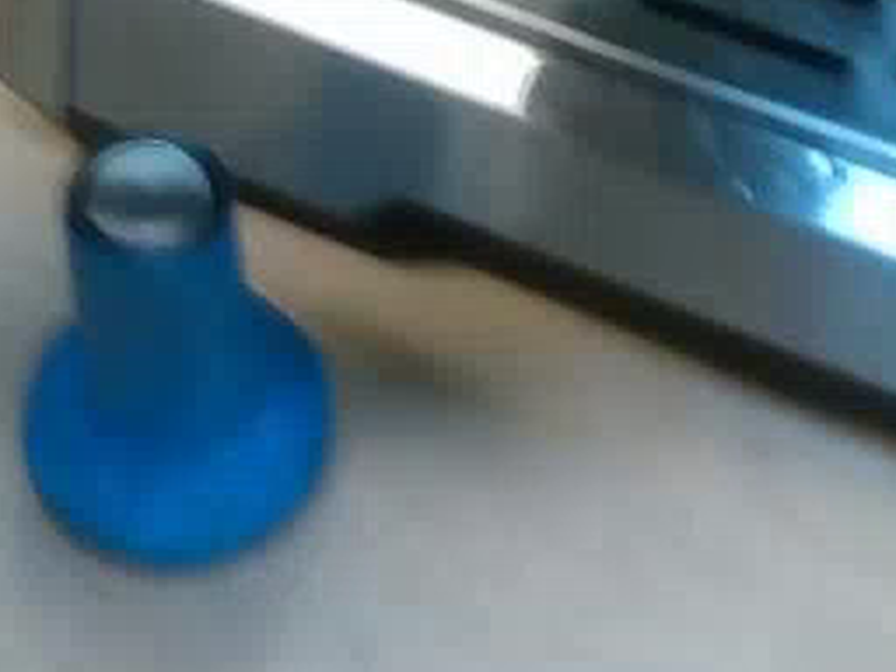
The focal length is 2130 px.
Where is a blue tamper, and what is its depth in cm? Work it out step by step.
Position in the image: (166, 379)
Endpoints: (55, 332), (332, 394)
Size in pixels = √((332 − 55)² + (394 − 332)²) = 284 px
Real size ≈ 4.7 cm
Depth = focal length × real size ÷ size in pixels = 2130 × 4.7 ÷ 284 = 35.2 cm
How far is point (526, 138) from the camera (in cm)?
34.0
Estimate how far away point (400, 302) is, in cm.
37.6
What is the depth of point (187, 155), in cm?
31.2
